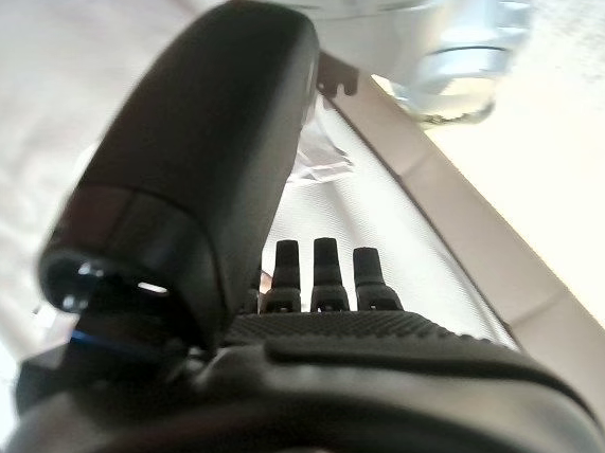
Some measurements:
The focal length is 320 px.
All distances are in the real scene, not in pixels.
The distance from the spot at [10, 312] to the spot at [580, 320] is 76.1 cm.
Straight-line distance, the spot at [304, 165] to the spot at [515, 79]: 46.2 cm.
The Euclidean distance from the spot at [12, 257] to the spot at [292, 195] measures 37.2 cm.
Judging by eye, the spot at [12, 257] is 38.5 cm from the camera.
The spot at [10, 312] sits 40.9 cm from the camera.
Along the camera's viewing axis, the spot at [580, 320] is 43.3 cm out.
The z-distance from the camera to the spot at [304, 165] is 34.5 cm.
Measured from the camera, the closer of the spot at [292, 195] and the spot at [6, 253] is the spot at [292, 195].
